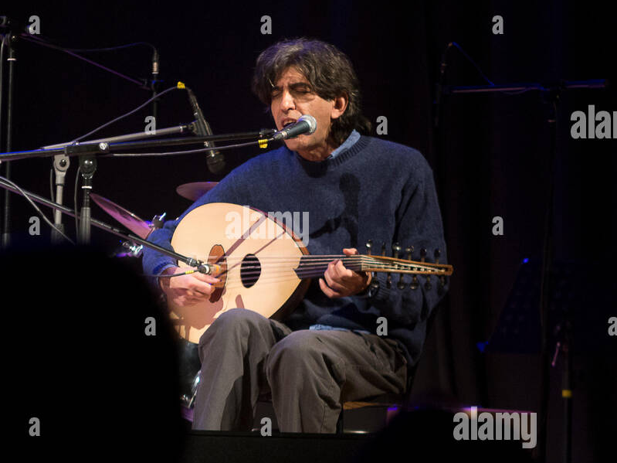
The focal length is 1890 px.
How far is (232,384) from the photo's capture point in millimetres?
5119

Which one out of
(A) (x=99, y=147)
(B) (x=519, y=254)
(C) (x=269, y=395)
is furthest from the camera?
(B) (x=519, y=254)

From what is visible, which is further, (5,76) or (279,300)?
(5,76)

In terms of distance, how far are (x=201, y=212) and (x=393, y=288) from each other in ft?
3.08

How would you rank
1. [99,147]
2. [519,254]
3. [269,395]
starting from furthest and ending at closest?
[519,254], [269,395], [99,147]

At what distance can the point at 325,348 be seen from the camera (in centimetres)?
508

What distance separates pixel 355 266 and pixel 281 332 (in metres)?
0.36

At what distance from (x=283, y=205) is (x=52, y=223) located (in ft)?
2.66

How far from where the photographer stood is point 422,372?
746 centimetres

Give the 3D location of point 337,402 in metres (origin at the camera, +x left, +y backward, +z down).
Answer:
(-0.08, -5.07, 0.46)

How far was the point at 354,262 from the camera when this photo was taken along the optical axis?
17.3 ft

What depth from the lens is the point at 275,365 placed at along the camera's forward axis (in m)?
5.09

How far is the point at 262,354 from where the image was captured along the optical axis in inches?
208

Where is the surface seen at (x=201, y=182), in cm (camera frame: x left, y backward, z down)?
(37, -658, -17)

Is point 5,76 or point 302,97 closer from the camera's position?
point 302,97

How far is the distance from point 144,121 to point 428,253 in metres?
2.57

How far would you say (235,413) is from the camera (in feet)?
16.9

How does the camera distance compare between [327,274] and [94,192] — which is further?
[94,192]

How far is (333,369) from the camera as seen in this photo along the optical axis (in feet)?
16.8

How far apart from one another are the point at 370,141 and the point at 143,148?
5.23ft

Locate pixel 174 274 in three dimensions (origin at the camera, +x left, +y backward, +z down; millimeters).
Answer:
(405, -5679, 128)

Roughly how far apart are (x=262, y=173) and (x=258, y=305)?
731 mm

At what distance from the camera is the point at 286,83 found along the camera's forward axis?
6118mm
